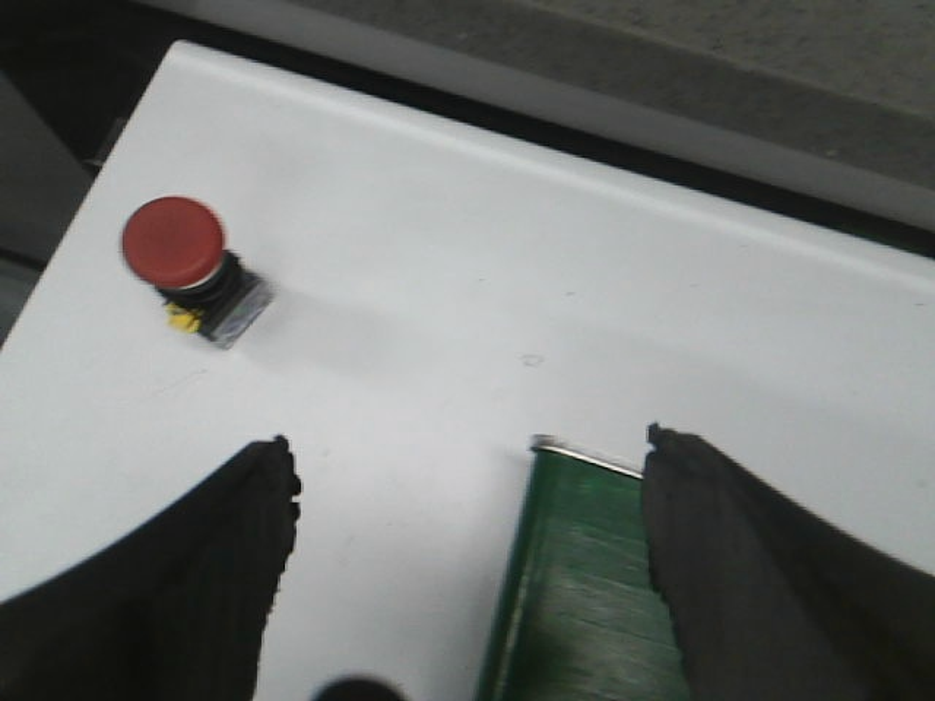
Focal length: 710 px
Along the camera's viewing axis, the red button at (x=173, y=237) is 269 millimetres out.
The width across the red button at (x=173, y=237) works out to 36 millimetres.
